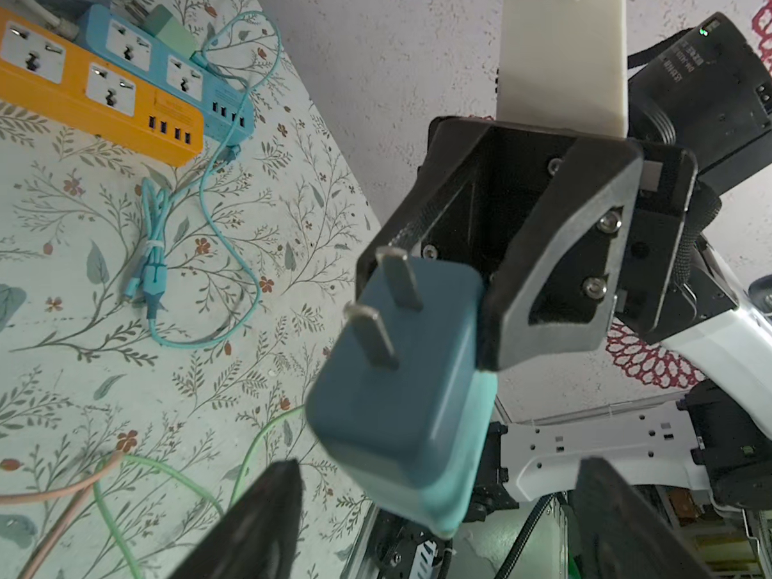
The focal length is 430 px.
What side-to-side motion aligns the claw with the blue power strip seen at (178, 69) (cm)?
Maybe 25.5 centimeters to the left.
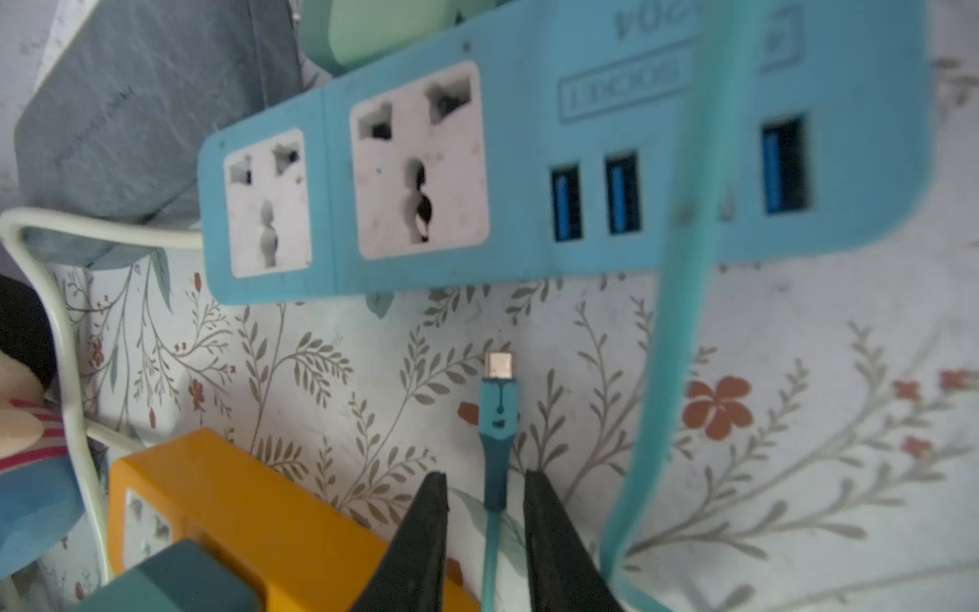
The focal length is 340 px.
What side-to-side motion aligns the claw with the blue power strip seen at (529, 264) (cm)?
Maybe 0.8 centimeters to the right.
